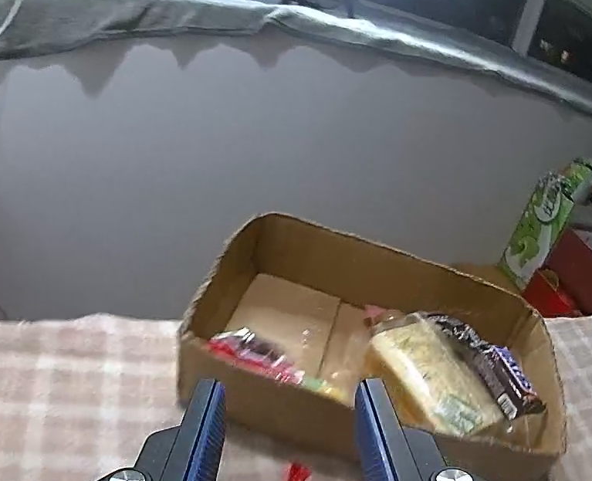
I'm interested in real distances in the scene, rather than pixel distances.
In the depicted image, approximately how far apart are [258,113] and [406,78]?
0.250 meters

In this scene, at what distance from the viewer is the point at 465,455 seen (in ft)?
0.818

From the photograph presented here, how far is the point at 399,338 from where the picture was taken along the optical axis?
328 millimetres

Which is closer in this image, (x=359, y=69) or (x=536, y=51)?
(x=359, y=69)

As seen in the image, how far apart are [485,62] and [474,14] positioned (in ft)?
2.884

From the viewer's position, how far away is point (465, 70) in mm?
750

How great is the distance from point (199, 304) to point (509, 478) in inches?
9.13

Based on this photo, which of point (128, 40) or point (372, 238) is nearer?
point (128, 40)

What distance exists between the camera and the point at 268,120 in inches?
28.34

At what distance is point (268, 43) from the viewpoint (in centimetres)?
65.4

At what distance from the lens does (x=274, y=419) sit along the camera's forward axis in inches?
10.80

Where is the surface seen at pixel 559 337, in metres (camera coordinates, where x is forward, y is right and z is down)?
(0.453, 0.288, 0.102)

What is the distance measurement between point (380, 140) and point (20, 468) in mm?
712

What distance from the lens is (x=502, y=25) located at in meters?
1.514

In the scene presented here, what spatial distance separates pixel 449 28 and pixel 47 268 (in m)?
1.391

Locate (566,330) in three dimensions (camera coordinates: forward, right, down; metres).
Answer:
(0.466, 0.305, 0.097)

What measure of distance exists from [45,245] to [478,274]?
0.885m

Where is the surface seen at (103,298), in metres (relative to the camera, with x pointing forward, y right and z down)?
(0.820, -0.355, 0.103)

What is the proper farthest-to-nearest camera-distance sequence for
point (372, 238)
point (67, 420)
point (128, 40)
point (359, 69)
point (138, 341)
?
point (372, 238) > point (359, 69) > point (128, 40) > point (138, 341) > point (67, 420)

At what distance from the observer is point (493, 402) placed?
0.983 feet

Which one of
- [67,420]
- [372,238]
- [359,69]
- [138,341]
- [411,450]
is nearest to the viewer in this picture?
[411,450]

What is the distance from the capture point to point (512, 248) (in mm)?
1016

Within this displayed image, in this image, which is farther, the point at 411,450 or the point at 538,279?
the point at 538,279
